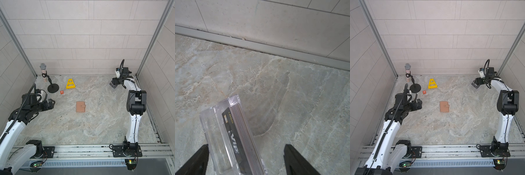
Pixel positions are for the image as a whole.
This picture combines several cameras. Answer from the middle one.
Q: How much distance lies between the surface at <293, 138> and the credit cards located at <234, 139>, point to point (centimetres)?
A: about 11.7 cm
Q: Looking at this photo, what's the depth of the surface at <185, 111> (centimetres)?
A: about 17.2 cm
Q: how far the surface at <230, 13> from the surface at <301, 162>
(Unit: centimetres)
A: about 25.7 cm
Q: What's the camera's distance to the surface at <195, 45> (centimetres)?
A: about 21.7 cm
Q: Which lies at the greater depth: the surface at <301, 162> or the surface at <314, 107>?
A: the surface at <314, 107>
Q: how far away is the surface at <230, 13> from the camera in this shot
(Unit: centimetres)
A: about 20.8 cm
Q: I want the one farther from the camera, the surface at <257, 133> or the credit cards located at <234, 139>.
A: the surface at <257, 133>
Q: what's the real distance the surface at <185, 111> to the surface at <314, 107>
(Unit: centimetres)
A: about 26.1 cm
